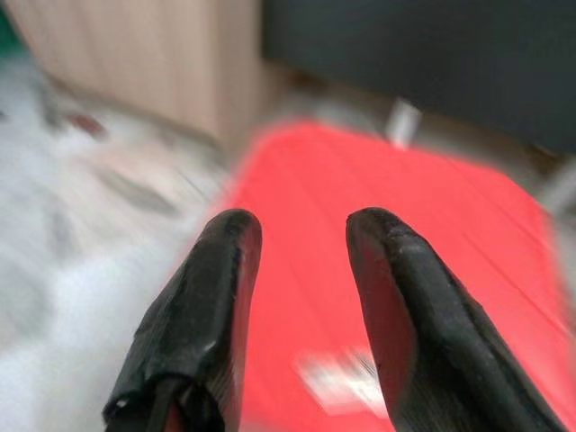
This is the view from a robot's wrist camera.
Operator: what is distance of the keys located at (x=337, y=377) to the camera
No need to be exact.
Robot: I'd estimate 7in.
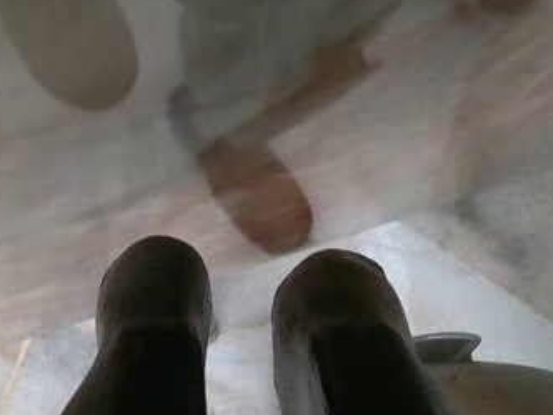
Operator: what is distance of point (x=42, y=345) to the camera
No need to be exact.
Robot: I'd estimate 24in.
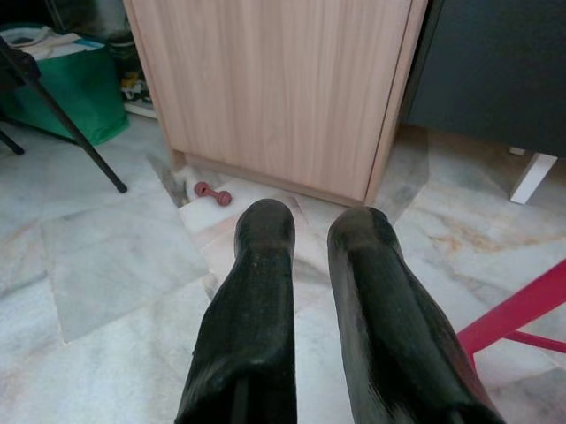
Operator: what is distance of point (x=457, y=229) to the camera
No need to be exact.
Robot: I'd estimate 35in.
